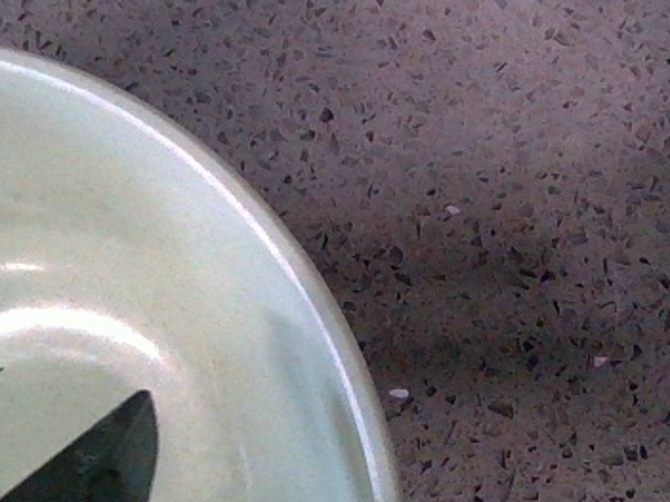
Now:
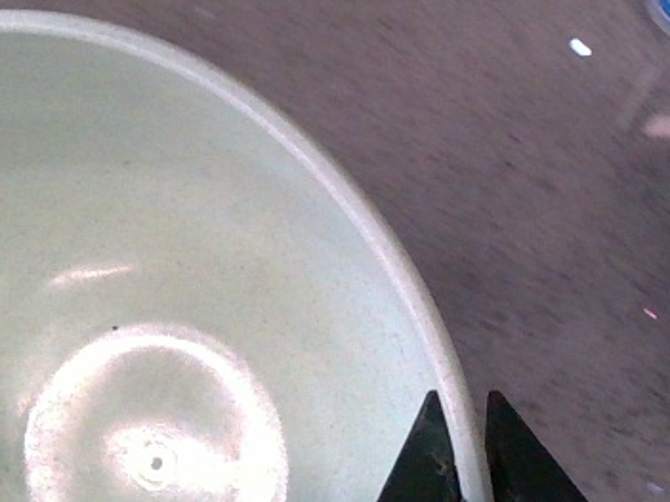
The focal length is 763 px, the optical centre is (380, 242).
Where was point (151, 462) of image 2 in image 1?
out of view
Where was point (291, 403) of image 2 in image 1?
moved
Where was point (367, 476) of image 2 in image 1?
moved
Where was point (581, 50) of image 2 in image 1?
out of view
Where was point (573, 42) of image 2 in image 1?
out of view
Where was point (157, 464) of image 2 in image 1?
out of view
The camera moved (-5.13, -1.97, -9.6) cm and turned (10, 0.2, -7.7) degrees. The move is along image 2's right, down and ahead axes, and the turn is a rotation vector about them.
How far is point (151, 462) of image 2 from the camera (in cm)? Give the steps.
Match in image 1: out of view, so can't triangulate
Estimated depth ≈ 14.6 cm
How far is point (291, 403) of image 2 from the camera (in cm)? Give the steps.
Match in image 1: it moved, so can't triangulate
Estimated depth ≈ 14.2 cm
